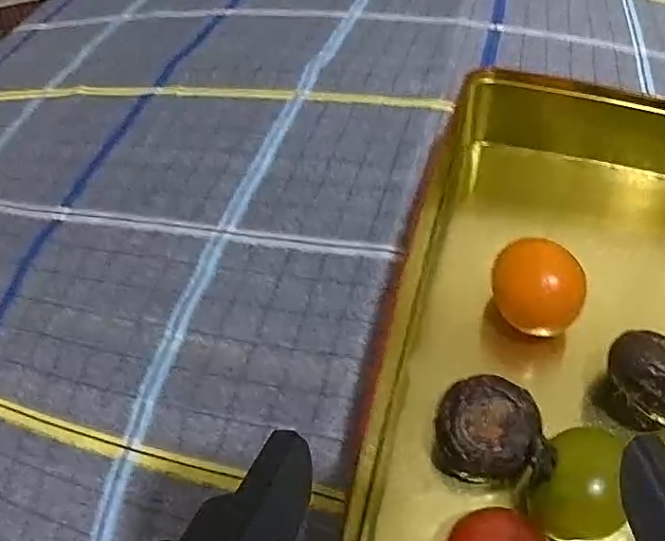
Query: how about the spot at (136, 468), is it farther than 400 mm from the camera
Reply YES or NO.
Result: NO
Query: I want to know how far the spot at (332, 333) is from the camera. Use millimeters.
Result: About 229 mm from the camera.
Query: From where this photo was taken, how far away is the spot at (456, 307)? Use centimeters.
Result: It's roughly 22.7 cm from the lens.
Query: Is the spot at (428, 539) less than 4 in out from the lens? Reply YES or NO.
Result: NO
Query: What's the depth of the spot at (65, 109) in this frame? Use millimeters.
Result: Close to 361 mm.
